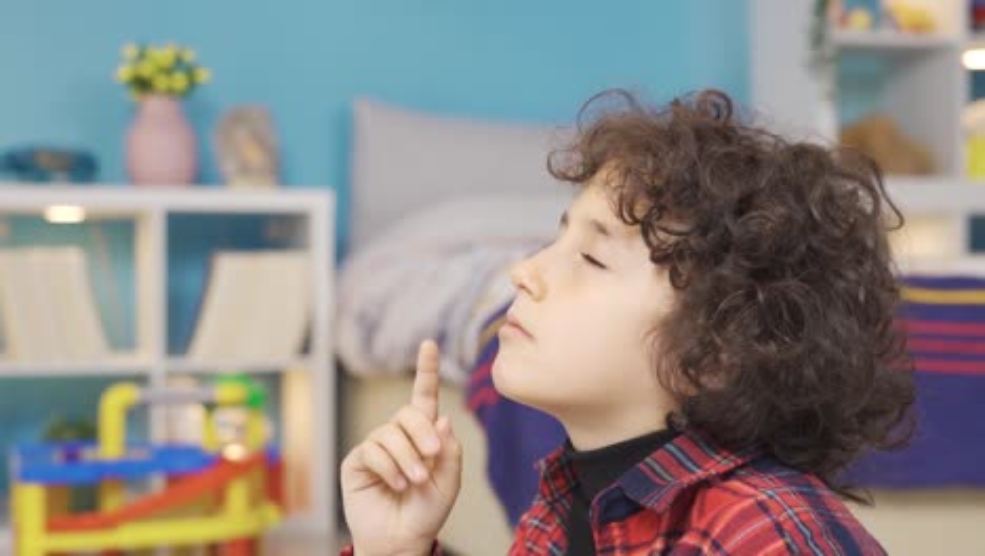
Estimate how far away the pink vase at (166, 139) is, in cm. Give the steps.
Edges: (160, 94), (160, 184)
Actual size ≈ 19.6 cm
Size in the image = 184 - 94 = 90 px
Focal length ≈ 1490 px
Distance from the camera = focal length * actual size / size in the image = 1490 * 19.6 / 90 = 324.5 cm
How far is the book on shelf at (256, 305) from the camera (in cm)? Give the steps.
Edges: (200, 309), (309, 309)
Actual size ≈ 23.0 cm
Size in the image = 309 - 200 = 109 px
Distance from the camera = focal length * actual size / size in the image = 1490 * 23.0 / 109 = 314.4 cm
